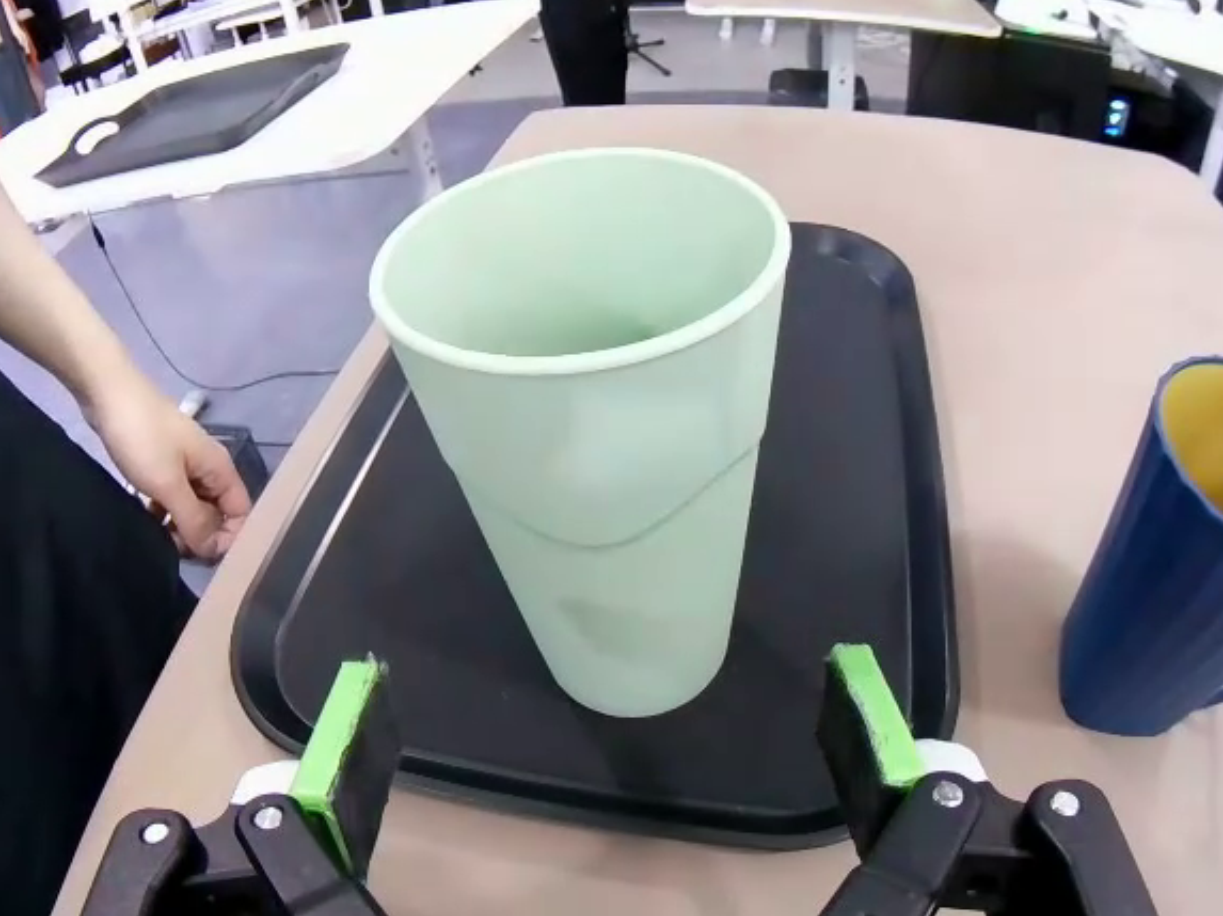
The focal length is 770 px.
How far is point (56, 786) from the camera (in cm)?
25.3
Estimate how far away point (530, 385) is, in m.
0.131
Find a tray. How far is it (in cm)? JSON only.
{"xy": [383, 569], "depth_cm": 30.4}
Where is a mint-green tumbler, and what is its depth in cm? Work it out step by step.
Location: (577, 306)
Edge pixels: (528, 162), (736, 586)
Apparent size = sqrt((736 - 528)^2 + (586 - 162)^2) = 472 px
Real size: about 12.6 cm
Distance = focal length * real size / apparent size = 770 * 12.6 / 472 = 20.6 cm
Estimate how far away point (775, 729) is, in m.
0.240
